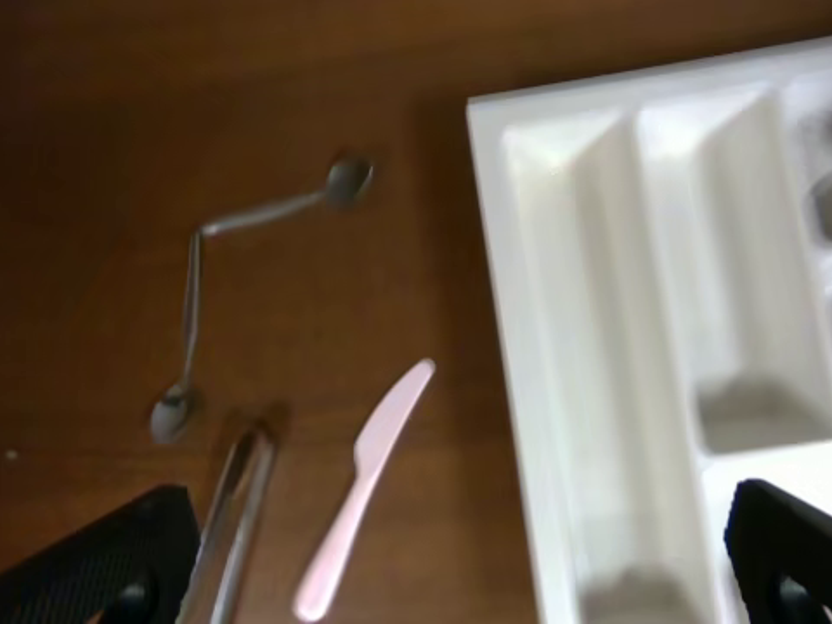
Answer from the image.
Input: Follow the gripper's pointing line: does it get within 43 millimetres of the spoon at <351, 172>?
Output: no
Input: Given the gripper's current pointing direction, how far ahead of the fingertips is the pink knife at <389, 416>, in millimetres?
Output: Close to 224 millimetres.
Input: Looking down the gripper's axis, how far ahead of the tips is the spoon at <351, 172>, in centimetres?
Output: The spoon at <351, 172>: 32 centimetres.
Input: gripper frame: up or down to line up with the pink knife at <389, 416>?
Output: Move the gripper down.
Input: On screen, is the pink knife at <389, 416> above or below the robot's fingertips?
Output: The pink knife at <389, 416> appears above the robot's fingertips in the shot.
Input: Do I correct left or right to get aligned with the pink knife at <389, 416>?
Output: Hmm, left.
